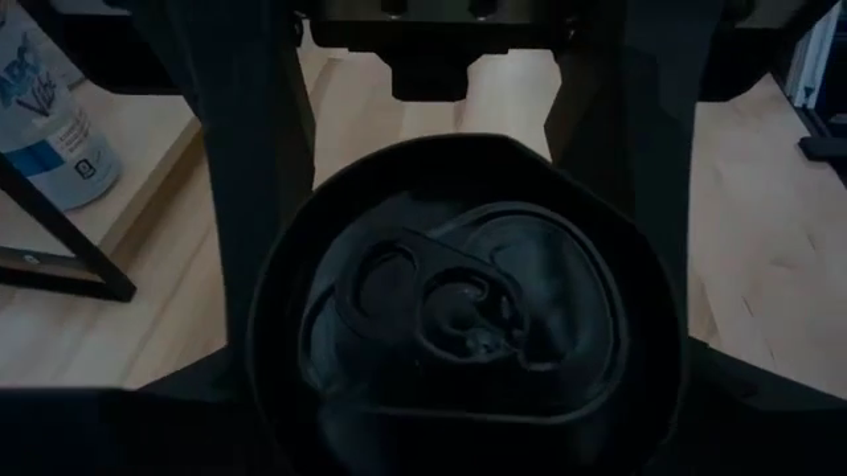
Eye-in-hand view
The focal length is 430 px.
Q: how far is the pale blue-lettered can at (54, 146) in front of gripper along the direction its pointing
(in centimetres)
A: 12.6 cm.
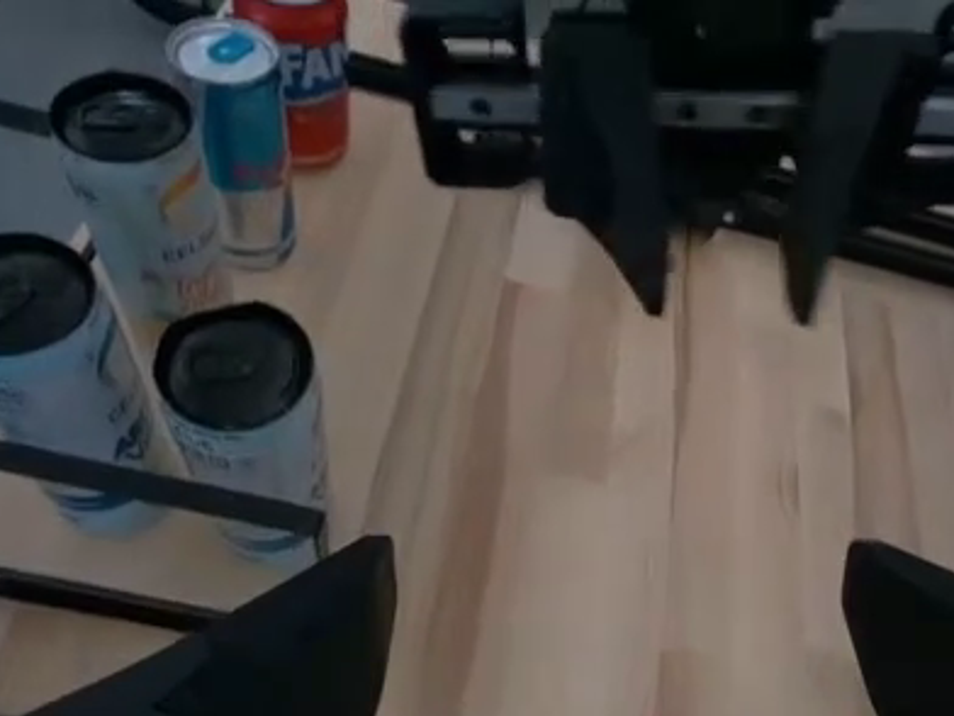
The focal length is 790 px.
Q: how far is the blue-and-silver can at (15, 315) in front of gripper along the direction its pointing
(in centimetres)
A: 17.0 cm.
